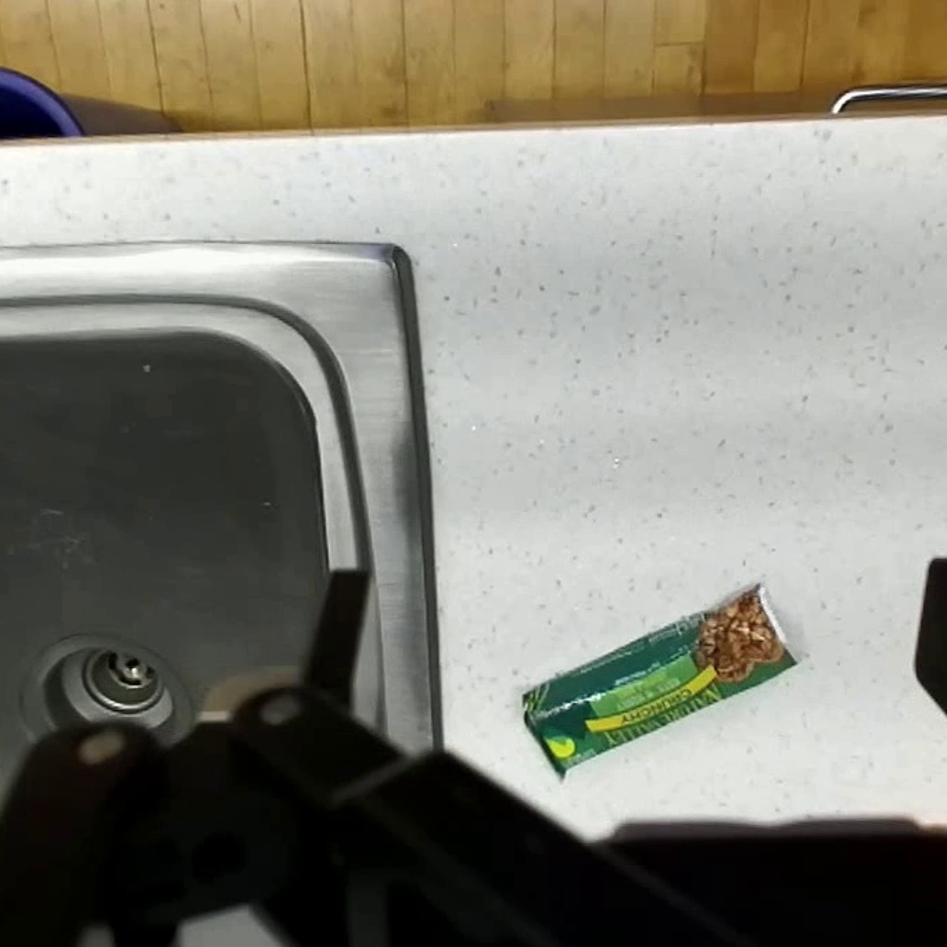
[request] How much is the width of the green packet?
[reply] 4.5 cm
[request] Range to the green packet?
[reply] 47.3 cm
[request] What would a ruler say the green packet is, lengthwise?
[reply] 13.0 cm
